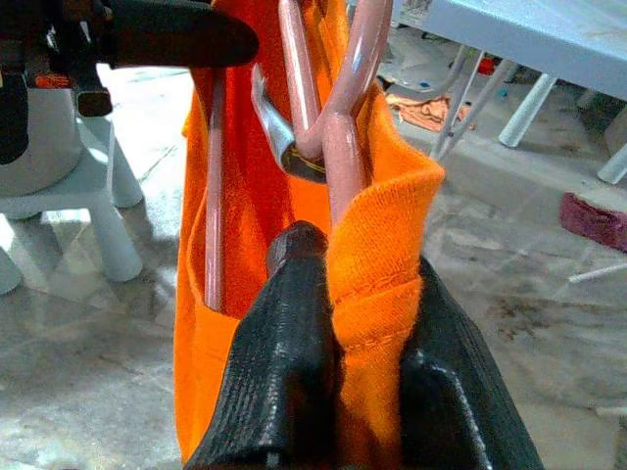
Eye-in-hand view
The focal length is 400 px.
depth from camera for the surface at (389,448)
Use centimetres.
5.7 centimetres
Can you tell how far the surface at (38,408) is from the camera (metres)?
0.763 metres
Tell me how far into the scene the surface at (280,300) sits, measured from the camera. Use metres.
0.063 metres
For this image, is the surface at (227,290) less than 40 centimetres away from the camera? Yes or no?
Yes
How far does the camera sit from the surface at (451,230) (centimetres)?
124.3 centimetres
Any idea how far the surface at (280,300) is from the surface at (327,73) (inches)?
3.6 inches
